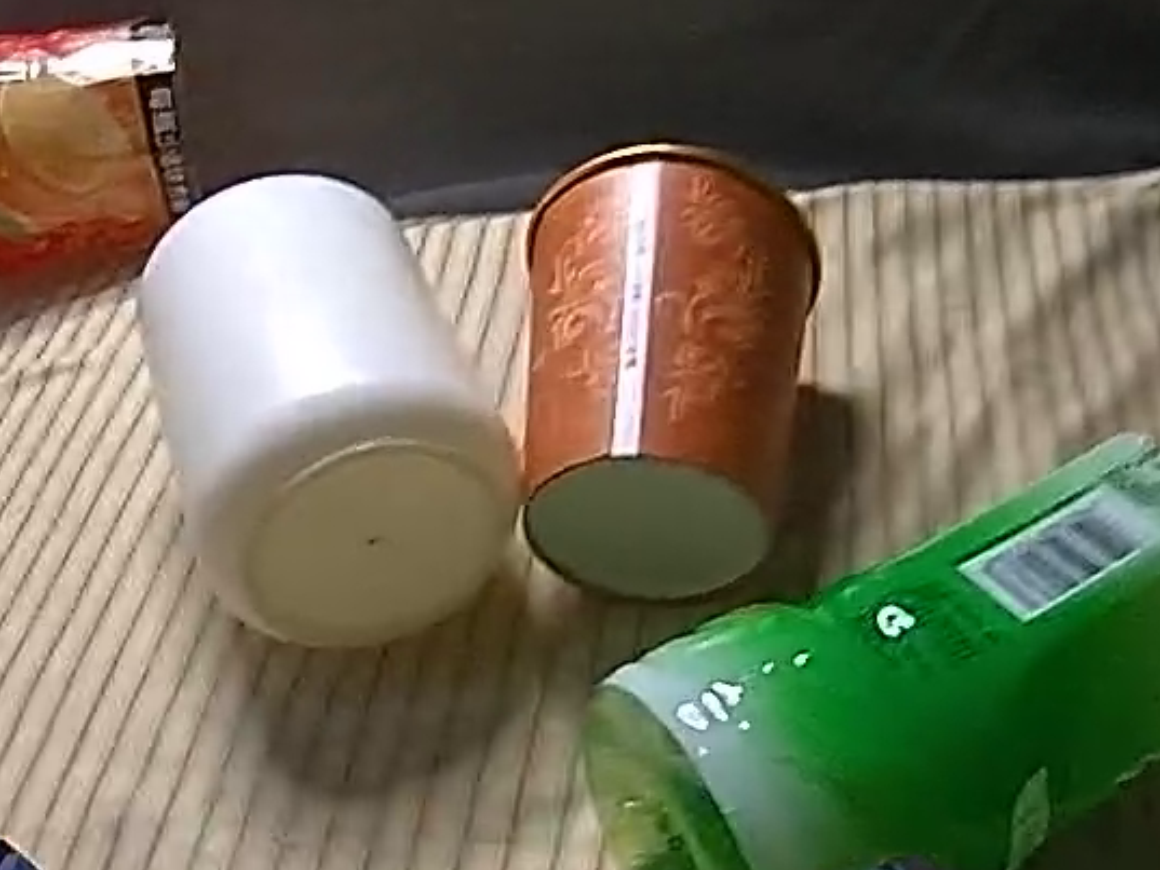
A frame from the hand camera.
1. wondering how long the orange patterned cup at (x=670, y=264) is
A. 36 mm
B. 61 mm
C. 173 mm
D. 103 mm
D
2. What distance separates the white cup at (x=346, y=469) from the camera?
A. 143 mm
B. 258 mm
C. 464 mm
B
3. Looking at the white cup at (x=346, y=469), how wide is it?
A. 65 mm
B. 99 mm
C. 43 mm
A
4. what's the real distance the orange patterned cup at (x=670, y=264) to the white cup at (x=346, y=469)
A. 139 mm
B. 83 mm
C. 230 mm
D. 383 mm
B
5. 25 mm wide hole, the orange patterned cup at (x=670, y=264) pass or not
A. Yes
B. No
B
